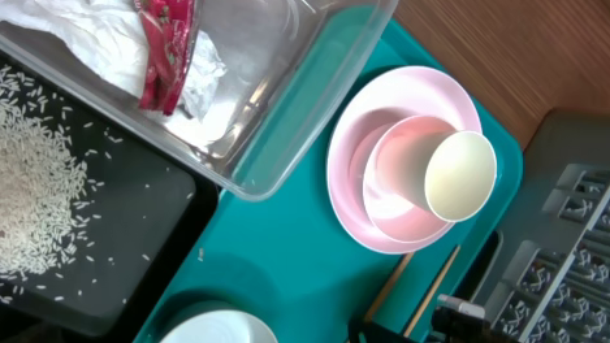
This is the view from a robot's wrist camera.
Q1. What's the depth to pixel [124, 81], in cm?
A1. 29.9 cm

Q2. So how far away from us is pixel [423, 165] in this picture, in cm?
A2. 34.8 cm

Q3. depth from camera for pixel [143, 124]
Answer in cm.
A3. 32.5 cm

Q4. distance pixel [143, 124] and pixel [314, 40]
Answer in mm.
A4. 161 mm

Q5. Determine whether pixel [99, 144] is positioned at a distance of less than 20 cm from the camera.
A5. nope

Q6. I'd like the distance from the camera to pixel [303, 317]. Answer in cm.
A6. 43.1 cm

